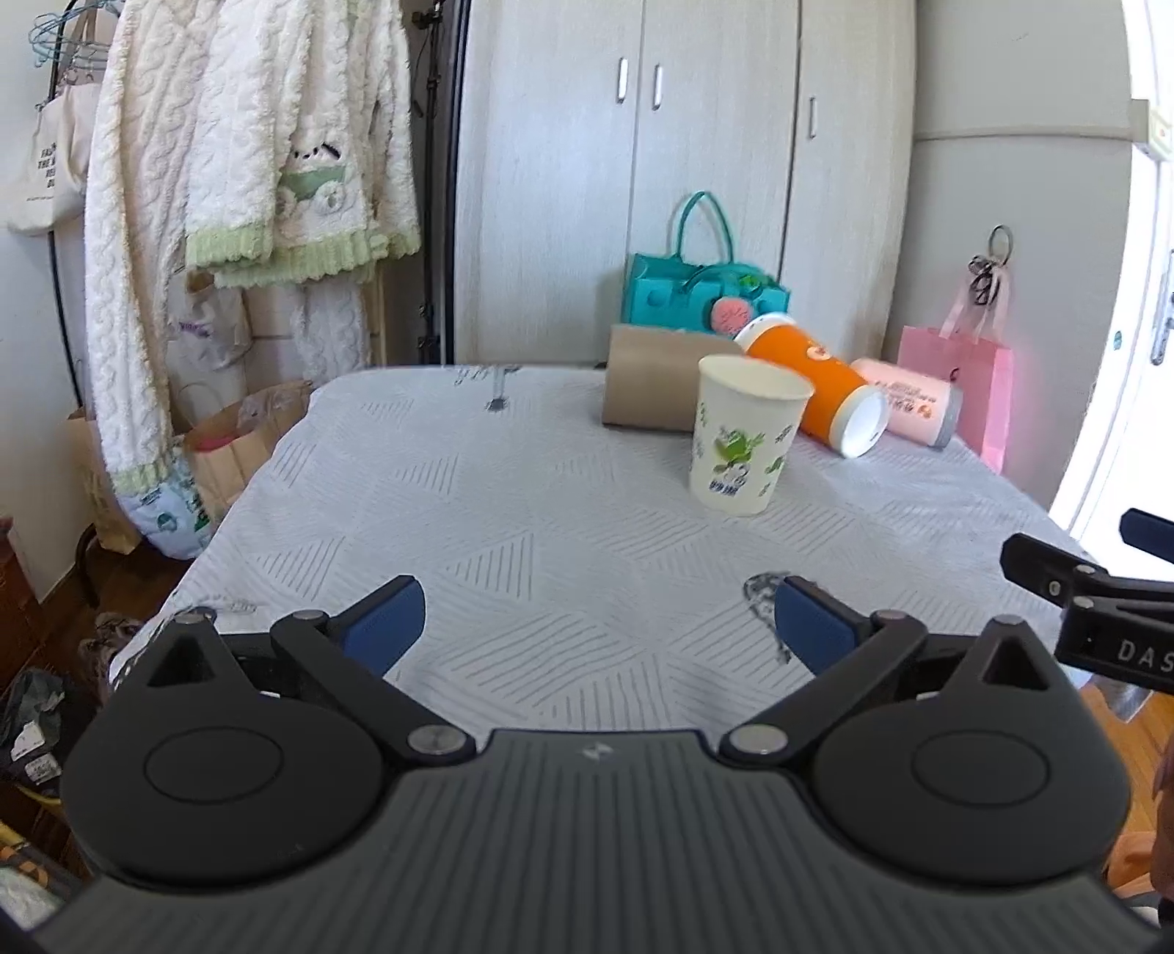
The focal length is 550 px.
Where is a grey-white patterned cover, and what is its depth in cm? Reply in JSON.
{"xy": [514, 529], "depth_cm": 28.9}
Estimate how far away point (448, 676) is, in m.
0.19
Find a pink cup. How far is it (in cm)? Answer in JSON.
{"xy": [913, 404], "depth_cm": 43.1}
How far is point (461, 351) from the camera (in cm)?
108.9
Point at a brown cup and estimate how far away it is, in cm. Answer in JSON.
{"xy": [652, 379], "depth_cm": 38.3}
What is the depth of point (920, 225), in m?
1.09
